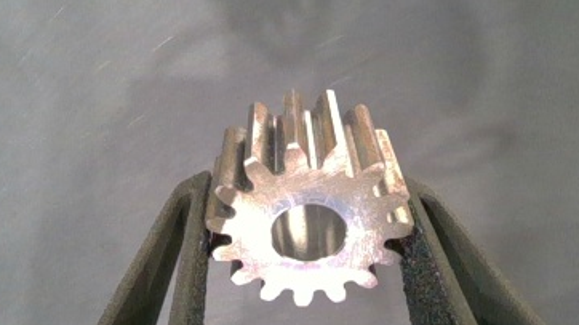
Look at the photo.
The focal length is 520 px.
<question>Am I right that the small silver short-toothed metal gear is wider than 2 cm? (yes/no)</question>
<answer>yes</answer>
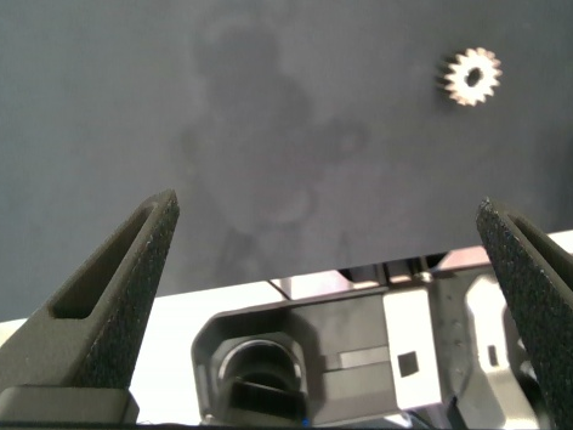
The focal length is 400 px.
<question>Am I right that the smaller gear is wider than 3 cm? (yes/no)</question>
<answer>yes</answer>
